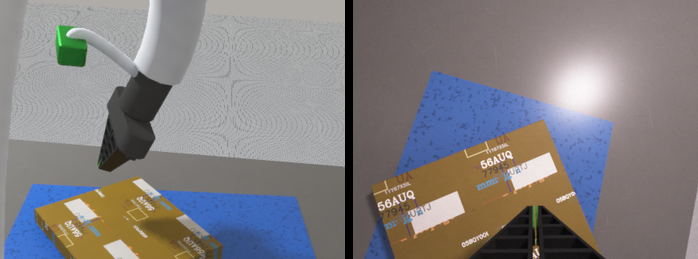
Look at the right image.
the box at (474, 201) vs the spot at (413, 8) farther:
the spot at (413, 8)
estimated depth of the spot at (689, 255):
1033 mm
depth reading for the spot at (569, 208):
212 mm
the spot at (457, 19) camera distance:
263 mm
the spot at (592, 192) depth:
238 mm
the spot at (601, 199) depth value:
239 mm
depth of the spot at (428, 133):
234 mm
